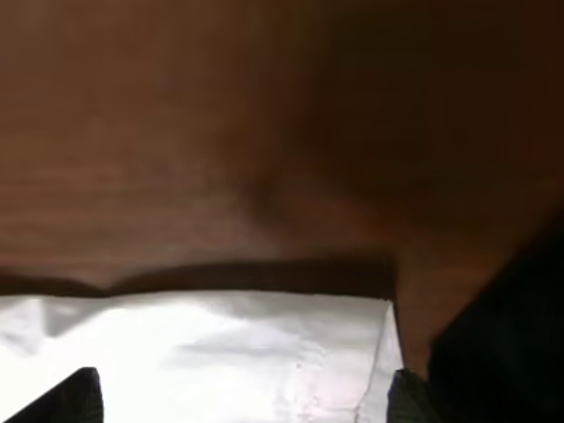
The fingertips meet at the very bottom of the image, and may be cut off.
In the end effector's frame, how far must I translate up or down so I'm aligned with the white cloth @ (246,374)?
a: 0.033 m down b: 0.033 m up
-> a: 0.033 m down
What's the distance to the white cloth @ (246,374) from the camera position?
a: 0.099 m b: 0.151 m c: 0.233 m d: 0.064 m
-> b: 0.151 m
